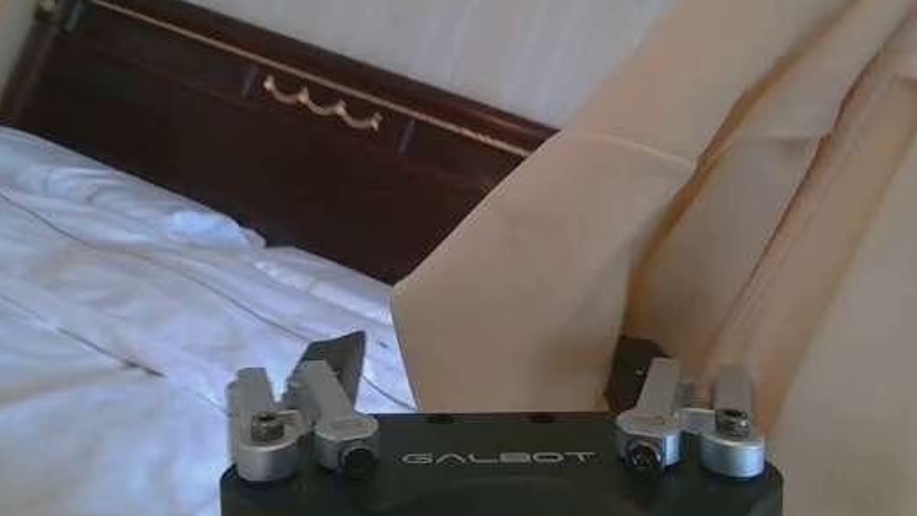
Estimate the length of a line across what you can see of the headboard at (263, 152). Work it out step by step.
Actual span ~ 51.4 cm
Opposite edges: (240, 221), (301, 44)
Span in the image = sqrt((301 - 240)**2 + (221 - 44)**2) = 187 px
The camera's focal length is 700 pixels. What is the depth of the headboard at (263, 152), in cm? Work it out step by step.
Depth = focal length * actual span / span in the image = 700 * 51.4 / 187 = 192.4 cm
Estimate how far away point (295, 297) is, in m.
1.055
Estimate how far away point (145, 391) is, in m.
0.657
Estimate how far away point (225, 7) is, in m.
2.030
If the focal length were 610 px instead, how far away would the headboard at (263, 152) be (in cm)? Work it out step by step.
Depth = focal length * actual span / span in the image = 610 * 51.4 / 187 = 167.7 cm
